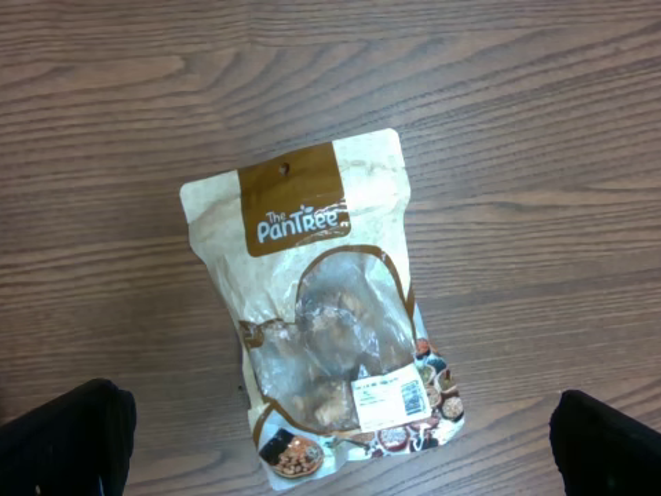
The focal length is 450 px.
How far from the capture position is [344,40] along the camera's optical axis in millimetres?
319

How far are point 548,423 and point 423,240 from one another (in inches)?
7.21

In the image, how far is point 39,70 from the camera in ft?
1.00

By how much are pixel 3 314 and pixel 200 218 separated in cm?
15.1

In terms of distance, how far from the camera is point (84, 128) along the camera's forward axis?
309 millimetres

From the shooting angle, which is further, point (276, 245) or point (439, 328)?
point (439, 328)

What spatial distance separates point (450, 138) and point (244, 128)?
15.1 cm

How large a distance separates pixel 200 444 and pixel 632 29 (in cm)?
45.5

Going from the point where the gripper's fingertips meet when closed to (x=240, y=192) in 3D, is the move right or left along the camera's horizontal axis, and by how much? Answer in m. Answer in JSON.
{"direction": "left", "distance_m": 0.063}

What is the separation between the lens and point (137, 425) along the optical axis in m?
0.33

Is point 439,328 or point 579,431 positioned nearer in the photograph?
point 579,431

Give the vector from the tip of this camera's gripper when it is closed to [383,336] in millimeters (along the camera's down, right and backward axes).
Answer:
(27, 35, -211)

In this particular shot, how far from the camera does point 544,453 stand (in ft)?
1.17

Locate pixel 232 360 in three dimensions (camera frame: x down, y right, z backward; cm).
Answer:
(8.2, -7.2, -32.9)

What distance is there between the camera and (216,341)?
0.33 metres

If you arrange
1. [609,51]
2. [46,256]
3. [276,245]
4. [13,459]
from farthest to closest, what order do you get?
[609,51] > [46,256] > [276,245] > [13,459]

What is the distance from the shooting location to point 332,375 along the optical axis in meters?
0.30

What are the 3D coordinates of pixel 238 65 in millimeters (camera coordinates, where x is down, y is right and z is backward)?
(-128, -64, -314)

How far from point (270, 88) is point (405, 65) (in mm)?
99

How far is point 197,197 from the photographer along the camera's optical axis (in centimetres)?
31.7

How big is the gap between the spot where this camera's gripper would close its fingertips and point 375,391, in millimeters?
216

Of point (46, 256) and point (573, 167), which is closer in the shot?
point (46, 256)

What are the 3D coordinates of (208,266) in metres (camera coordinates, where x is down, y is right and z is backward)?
(0.013, -0.084, -0.313)

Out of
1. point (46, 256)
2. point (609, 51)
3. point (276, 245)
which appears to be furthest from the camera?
point (609, 51)

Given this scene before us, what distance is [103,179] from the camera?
31.3 cm

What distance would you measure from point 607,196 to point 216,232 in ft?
0.98

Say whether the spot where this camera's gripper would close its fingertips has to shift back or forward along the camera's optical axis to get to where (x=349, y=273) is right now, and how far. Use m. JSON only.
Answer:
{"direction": "forward", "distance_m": 0.209}
